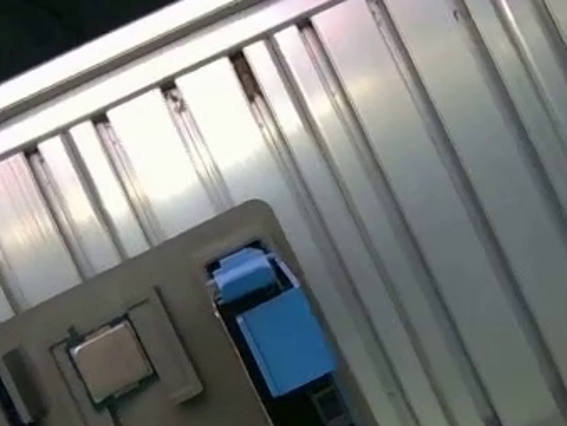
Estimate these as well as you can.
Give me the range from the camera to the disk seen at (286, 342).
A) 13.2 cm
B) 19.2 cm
B
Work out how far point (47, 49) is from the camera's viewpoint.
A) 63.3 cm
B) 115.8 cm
B
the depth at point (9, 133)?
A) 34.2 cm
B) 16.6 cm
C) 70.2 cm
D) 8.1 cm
A
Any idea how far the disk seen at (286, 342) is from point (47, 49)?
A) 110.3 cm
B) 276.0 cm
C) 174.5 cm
A
